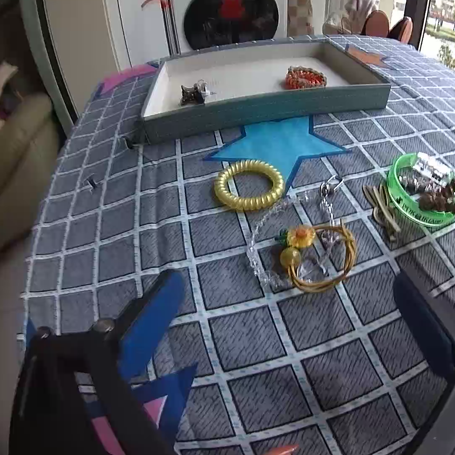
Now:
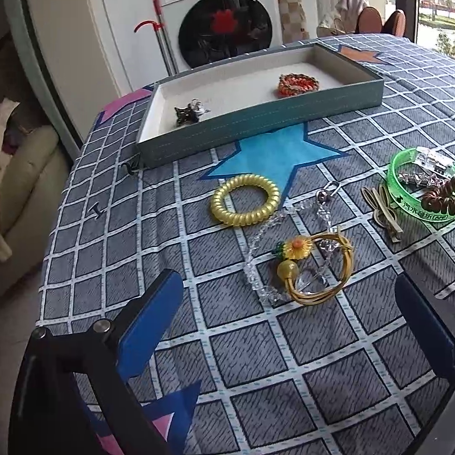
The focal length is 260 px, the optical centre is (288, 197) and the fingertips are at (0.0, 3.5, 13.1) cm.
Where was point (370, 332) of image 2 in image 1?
[365, 323]
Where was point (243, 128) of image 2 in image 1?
[249, 114]
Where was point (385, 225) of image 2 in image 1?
[384, 223]
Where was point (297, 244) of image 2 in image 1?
[301, 232]
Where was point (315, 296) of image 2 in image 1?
[316, 285]
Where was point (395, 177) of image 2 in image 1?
[396, 178]
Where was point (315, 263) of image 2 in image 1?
[316, 253]
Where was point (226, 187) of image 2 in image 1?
[230, 171]
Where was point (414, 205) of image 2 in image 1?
[412, 206]
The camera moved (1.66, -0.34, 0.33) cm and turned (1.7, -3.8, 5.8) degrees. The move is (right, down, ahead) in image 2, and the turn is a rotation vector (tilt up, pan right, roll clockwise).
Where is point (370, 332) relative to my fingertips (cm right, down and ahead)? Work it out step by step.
Same point in image 1: (365, 323)
Lens distortion: large, but it mostly cancels out here
Corrected for the turn = (365, 323) rotated by (-1.7, 3.8, -5.8) degrees = (399, 326)
Disparity in x = 399 - 370 = 29 px
Pixels from centre = 399 - 288 = 111 px
Depth = (focal length · move right - pixels from centre · move ahead) / disparity = (260 · 1.66 - 111 · 0.33) / 29 = (431.6 - 36.63) / 29 = 394.97 / 29 = 13.6 cm
Right of the camera ≈ 4.9 cm
Down from the camera ≈ 8.2 cm
From the fingertips = (right, down, depth) - fingertips = (4.9, 8.2, 13.6) - (0.0, 3.5, 13.1) = (4.9, 4.7, 0.5) cm
Would the fingertips close on that exact spot? no
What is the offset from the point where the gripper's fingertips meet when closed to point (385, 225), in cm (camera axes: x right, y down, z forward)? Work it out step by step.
Same point in image 1: (384, 223)
Lens distortion: small
Corrected for the turn = (384, 223) rotated by (-1.7, 3.8, -5.8) degrees = (407, 221)
Disparity in x = 407 - 385 = 22 px
Pixels from centre = 407 - 288 = 119 px
Depth = (focal length · move right - pixels from centre · move ahead) / disparity = (260 · 1.66 - 119 · 0.33) / 22 = (431.6 - 39.27) / 22 = 392.33 / 22 = 17.8 cm
Right of the camera ≈ 7.1 cm
Down from the camera ≈ 2.1 cm
From the fingertips = (right, down, depth) - fingertips = (7.1, 2.1, 17.8) - (0.0, 3.5, 13.1) = (7.1, -1.4, 4.7) cm
Would the fingertips close on that exact spot? no
